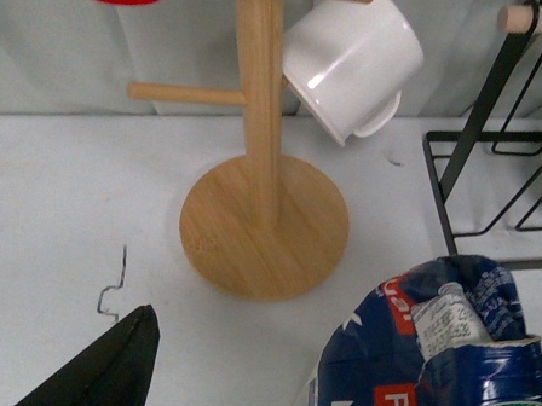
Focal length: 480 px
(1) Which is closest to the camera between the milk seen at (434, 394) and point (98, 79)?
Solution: milk seen at (434, 394)
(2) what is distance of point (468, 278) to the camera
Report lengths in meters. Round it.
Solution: 0.13
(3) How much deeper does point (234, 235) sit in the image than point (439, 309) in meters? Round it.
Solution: 0.22
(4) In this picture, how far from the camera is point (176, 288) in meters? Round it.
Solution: 0.35
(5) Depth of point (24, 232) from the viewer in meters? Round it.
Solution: 0.37
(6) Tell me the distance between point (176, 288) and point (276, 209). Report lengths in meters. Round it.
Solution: 0.09
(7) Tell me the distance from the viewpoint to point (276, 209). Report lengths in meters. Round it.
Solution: 0.34
